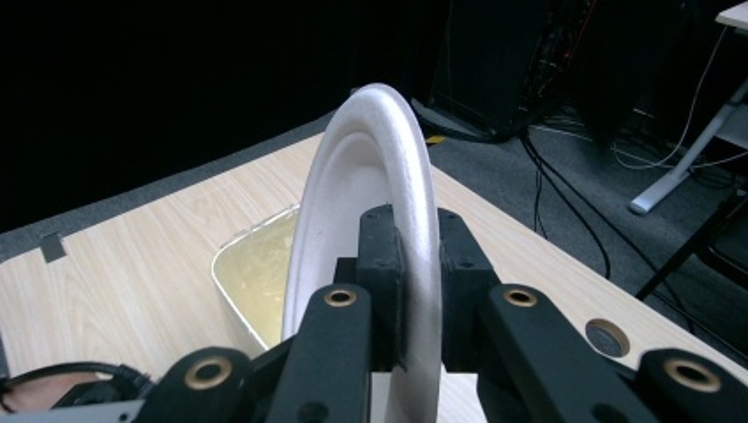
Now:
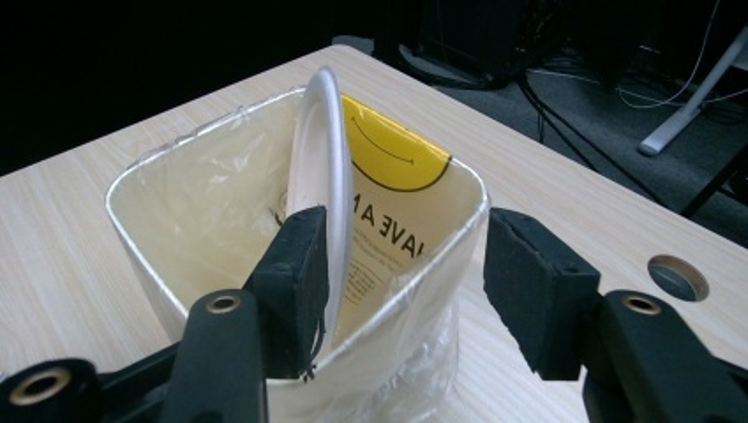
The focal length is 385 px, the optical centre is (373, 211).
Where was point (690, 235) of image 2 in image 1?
[623, 304]
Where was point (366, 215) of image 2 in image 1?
hidden
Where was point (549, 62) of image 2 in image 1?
[550, 119]
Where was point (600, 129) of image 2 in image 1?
[594, 186]
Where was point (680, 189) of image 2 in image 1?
[666, 248]
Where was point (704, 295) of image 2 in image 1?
[626, 352]
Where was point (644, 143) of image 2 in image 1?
[634, 202]
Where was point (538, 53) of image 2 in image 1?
[540, 112]
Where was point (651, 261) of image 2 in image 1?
[590, 323]
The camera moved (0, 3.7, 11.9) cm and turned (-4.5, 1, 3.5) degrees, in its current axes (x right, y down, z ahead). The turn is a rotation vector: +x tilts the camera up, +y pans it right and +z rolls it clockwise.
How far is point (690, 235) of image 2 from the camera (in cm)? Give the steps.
In image 1: (623, 304)
Lens distortion: small
Corrected for the turn = (623, 304) rotated by (4.5, -1, -3.5) degrees = (614, 257)
Parallax in x = 614 - 690 = -76 px
Pixels from centre = 614 - 373 = 241 px
Depth = (focal length * move right - pixels from centre * move ahead) / parallax = (385 * 0 - 241 * 11.9) / (-76) = (0 - 2867.9) / (-76) = -2867.9 / (-76) = 37.7 cm
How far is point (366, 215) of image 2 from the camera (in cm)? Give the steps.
In image 1: hidden, so can't triangulate
Depth: about 26.0 cm
